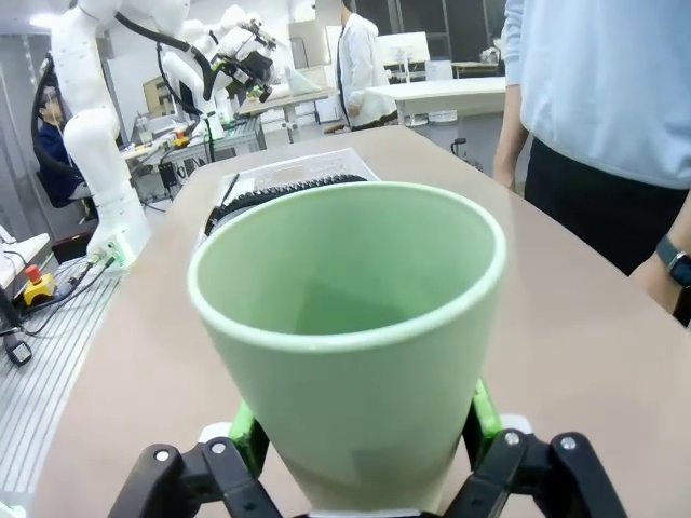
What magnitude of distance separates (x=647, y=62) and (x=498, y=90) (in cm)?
143.5

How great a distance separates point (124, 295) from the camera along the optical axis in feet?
1.51

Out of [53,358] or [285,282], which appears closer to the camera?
[285,282]

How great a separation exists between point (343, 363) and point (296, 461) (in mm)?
58

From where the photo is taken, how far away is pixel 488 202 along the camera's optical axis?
1.709ft

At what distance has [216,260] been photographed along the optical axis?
11.2 cm

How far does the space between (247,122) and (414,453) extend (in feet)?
8.75

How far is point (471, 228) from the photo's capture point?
0.12m

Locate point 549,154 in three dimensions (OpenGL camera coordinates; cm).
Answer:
(31.3, 17.8, -54.7)

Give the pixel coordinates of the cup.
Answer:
[346, 325]

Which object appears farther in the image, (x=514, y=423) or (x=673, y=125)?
(x=673, y=125)

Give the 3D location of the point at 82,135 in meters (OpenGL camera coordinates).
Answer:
(-0.566, 0.279, -0.658)

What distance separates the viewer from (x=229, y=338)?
0.08 metres

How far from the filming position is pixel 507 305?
0.33m

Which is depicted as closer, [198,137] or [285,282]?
[285,282]

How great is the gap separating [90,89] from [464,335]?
91.4 cm

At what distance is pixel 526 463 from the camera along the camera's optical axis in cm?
10.0

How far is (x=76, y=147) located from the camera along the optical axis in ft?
2.18
